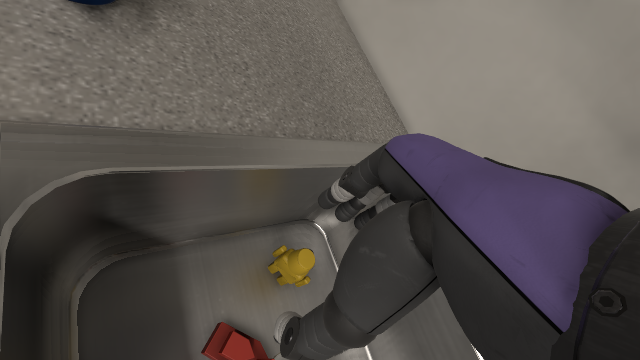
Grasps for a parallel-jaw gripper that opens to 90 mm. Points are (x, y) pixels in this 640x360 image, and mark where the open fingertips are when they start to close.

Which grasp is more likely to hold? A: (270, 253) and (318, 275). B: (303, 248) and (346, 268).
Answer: A

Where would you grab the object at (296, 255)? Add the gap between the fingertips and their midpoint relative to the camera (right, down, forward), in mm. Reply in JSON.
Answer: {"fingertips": [[285, 290], [304, 244]], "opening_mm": 70, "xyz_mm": [-34, 117, 361]}

